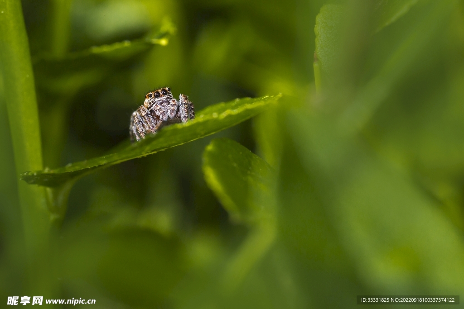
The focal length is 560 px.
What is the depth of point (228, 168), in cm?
4.2
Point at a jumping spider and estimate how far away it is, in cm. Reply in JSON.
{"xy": [159, 113], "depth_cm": 5.4}
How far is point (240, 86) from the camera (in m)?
0.06
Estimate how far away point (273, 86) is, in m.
0.06
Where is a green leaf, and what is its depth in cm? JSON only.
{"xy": [160, 140], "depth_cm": 4.1}
